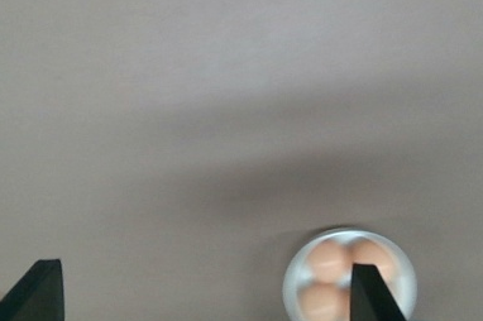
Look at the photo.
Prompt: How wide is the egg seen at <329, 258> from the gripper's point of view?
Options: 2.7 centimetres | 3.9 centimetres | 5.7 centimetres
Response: 3.9 centimetres

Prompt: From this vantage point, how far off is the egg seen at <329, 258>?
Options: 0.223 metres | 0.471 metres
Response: 0.471 metres

